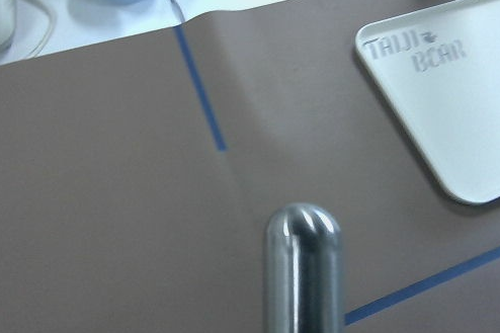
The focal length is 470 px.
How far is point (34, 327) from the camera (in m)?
0.40
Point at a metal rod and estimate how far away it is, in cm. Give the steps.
Position in the image: (304, 300)
Edge pixels: (264, 285), (341, 285)
Apparent span = 341 − 264 = 77 px
Physical span ≈ 2.4 cm
Distance from the camera = focal length × physical span ÷ apparent span = 470 × 2.4 ÷ 77 = 14.6 cm
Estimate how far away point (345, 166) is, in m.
0.51
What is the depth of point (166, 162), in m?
0.50
